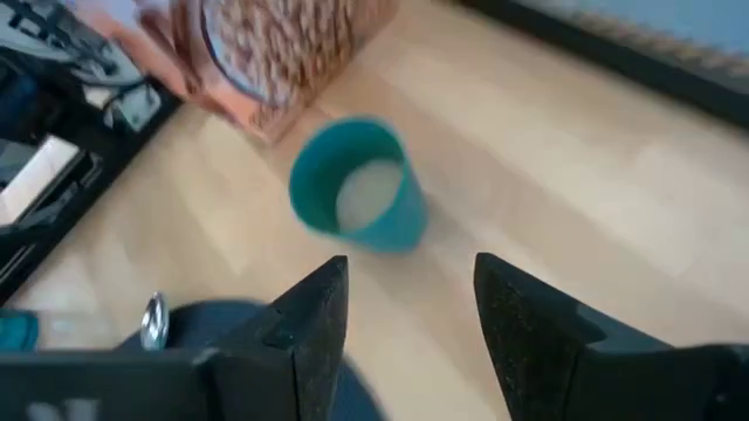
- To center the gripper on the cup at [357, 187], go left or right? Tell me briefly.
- My answer: left.
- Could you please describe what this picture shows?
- A black two-fingered gripper is open above a light wooden surface with a teal cup, a dark round object, and some other items around the edges.
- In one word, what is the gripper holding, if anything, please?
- Nothing
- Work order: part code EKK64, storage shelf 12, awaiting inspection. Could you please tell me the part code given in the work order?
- The part code is EKK64.
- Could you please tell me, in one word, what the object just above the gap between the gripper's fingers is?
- Cup
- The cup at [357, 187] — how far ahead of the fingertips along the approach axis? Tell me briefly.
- Something like 0.178 meters.
